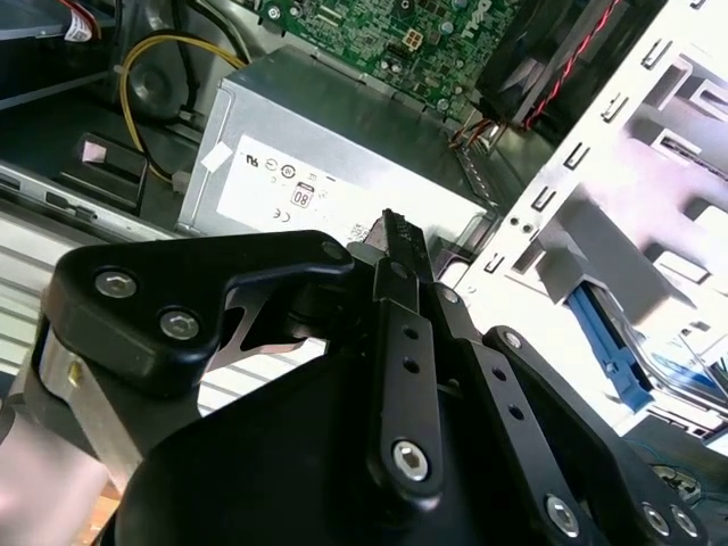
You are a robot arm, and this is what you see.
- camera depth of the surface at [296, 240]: 11.4 centimeters.
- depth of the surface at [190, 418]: 7.4 centimeters.
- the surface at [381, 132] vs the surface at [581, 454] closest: The surface at [581, 454].
